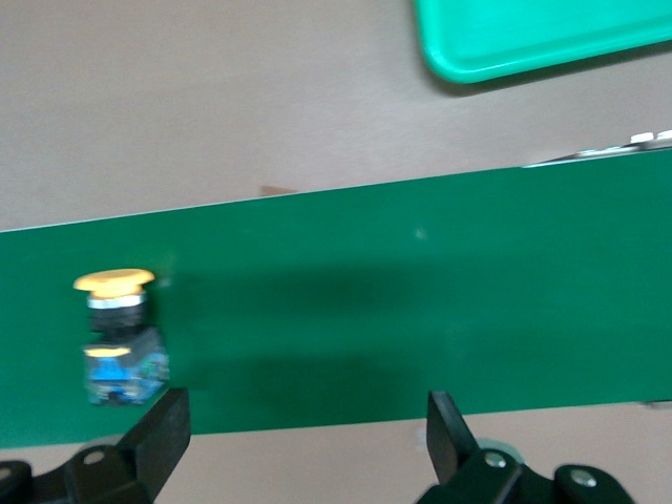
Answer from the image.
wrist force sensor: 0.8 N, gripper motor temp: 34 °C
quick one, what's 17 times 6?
102
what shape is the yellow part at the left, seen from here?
Round, flat mushroom-like cap
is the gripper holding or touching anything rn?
No, the jaws are open and nothing is between them.
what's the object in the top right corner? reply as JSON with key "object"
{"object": "green tray"}
Okay, point (79, 341) versus point (87, 76): which one's closer to the camera?
Point (79, 341) is closest.
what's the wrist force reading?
0.8 N
